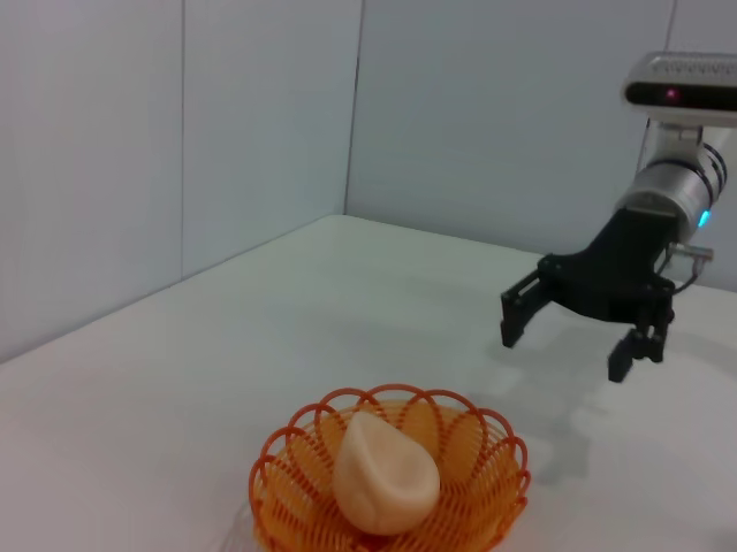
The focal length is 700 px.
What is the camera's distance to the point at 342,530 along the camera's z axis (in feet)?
1.191

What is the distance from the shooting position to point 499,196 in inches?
37.03

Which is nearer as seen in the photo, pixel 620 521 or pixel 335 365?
pixel 620 521

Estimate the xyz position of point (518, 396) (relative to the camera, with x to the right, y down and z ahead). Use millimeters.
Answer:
(125, 93, 559)

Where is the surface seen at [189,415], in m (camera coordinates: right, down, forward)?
(-0.117, 0.093, 0.480)

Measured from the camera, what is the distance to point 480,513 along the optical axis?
14.94 inches

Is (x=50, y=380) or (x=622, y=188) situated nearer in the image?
(x=50, y=380)

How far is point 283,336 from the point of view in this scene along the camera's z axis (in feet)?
2.010

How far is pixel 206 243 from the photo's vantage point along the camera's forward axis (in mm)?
725

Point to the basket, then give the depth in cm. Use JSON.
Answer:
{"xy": [495, 484], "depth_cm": 38.6}

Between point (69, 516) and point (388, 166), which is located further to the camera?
point (388, 166)

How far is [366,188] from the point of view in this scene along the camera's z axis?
39.57 inches

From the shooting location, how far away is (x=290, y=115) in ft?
2.669

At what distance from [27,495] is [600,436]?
381mm

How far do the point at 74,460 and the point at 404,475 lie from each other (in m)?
0.201

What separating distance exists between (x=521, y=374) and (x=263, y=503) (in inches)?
12.72

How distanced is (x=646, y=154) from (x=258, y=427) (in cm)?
61.8

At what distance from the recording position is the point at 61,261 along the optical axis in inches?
21.62
